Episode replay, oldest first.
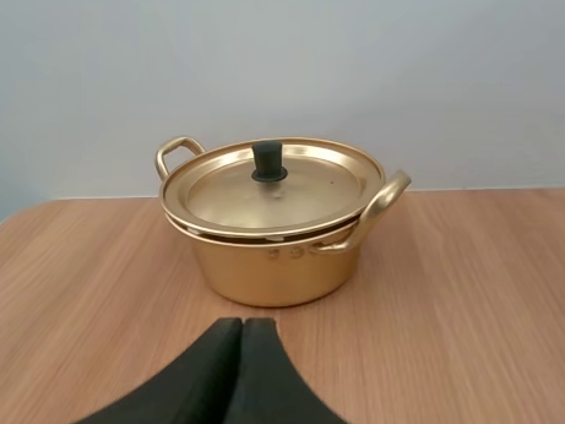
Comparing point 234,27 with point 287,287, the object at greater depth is point 234,27.
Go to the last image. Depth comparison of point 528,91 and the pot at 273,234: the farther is point 528,91.
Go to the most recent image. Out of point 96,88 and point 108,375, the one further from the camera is point 96,88.
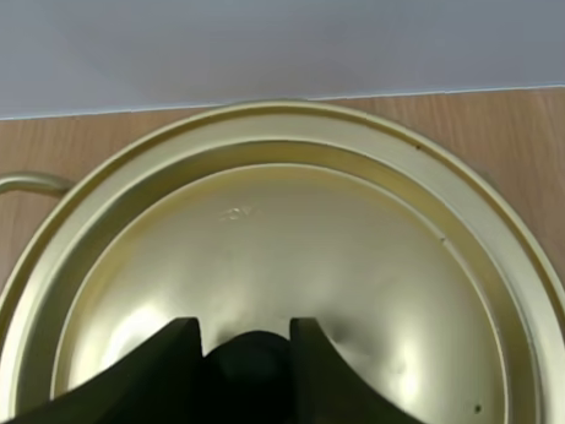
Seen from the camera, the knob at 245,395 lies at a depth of 4 inches.
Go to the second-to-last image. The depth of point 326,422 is 3 inches.
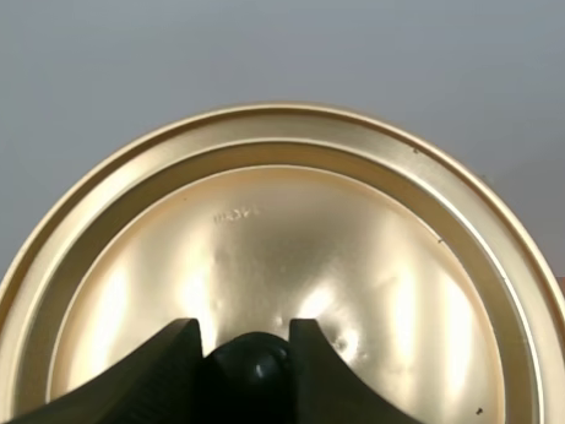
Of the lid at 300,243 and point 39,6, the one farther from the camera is point 39,6.
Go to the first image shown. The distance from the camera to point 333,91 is 18 inches.
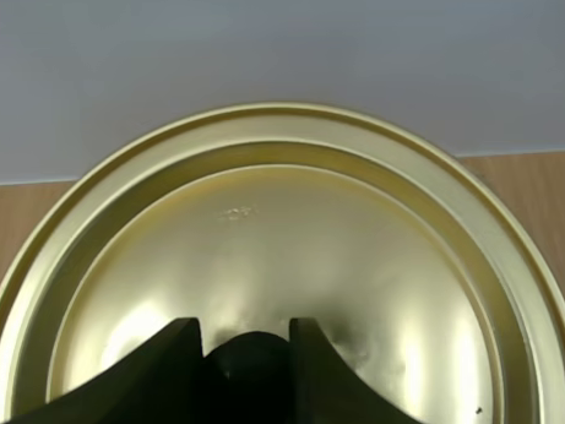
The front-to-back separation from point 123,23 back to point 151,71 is 1 inch.
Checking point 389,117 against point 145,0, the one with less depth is point 145,0.
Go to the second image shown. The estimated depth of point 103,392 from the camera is 3 inches.
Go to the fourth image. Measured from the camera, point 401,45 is 7 inches away.
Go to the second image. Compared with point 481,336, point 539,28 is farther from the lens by 2 inches.
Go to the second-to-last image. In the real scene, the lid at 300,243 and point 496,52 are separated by 10 inches, point to point.
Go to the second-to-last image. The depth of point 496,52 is 12 inches.
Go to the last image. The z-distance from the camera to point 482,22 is 7 inches.
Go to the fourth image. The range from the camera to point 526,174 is 10 inches.
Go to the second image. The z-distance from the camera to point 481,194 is 5 inches.
